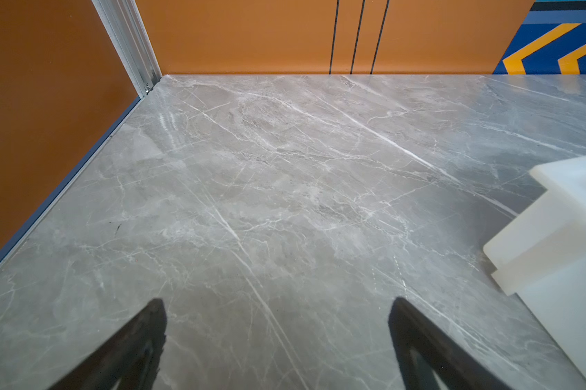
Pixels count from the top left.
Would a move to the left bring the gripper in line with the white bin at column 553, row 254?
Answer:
No.
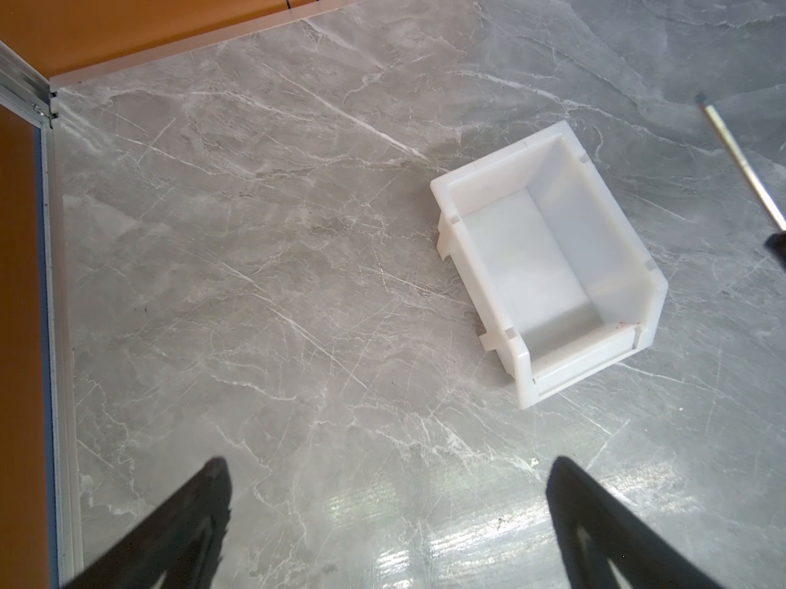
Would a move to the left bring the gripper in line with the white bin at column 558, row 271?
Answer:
No.
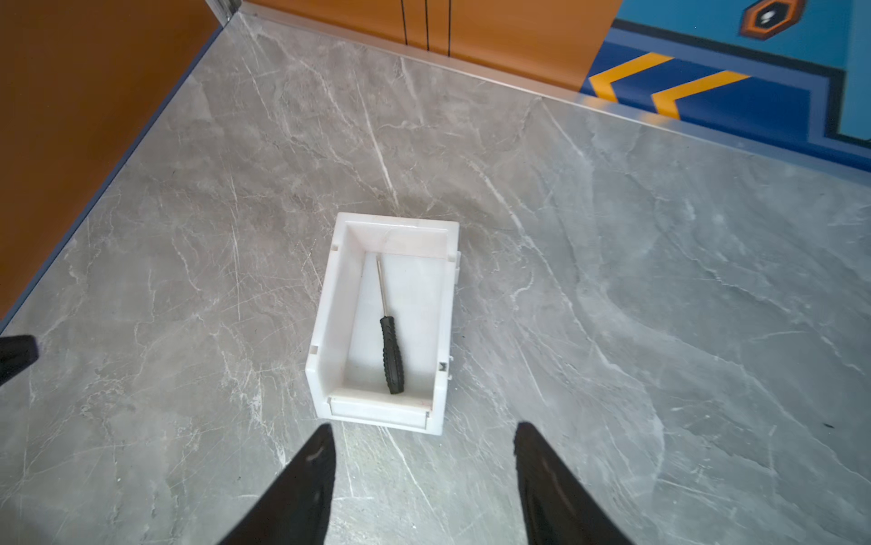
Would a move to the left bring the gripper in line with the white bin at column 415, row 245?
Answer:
Yes.
